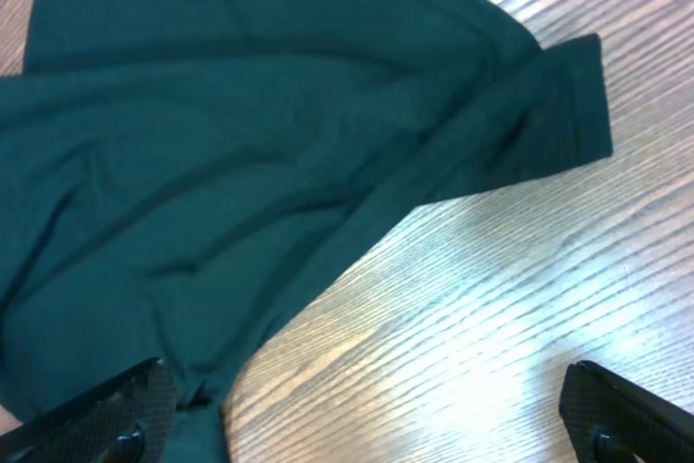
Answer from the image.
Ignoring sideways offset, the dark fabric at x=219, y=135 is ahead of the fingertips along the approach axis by 235 mm.
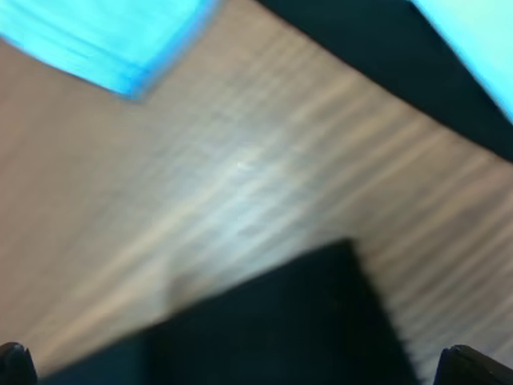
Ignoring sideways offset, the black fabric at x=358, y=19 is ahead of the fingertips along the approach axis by 97 mm.
